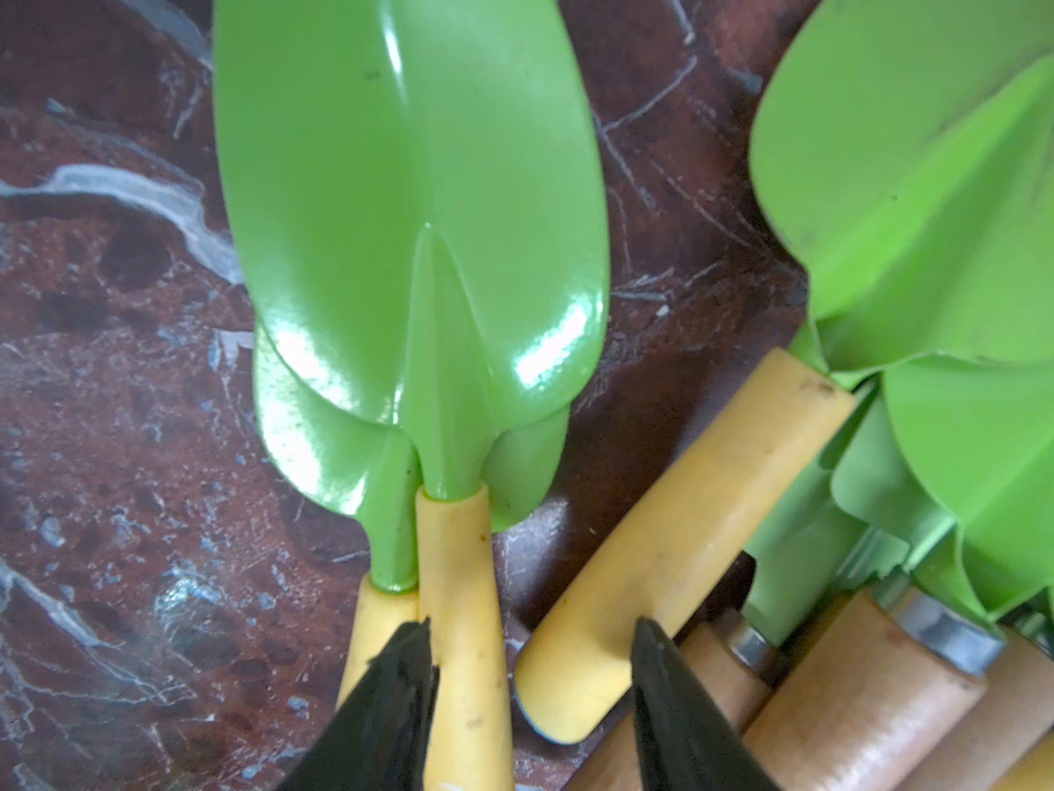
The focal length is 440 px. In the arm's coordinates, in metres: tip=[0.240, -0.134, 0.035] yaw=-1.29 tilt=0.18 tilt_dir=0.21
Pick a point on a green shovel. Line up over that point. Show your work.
Green shovel: at (405, 119)
Going straight down, the gripper lands at: (527, 553)
Offset right in the image ≈ -0.021 m
Offset up in the image ≈ 0.097 m
Image right, in the arm's axes = (cos(yaw), sin(yaw)) = (cos(-1.29), sin(-1.29)) = (0.277, -0.961)
Image up, in the arm's axes = (-sin(yaw), cos(yaw)) = (0.961, 0.277)
Move = offset right × image right + offset up × image up = -0.021 × (0.277, -0.961) + 0.097 × (0.961, 0.277) = (0.087, 0.047) m
Goal = tip + move = (0.240, -0.134) + (0.087, 0.047) = (0.327, -0.087) m
Distance to move = √(0.087² + 0.047²) = 0.099 m
Lined up already (within 0.02 m)? 0.099 ≥ 0.02, so no
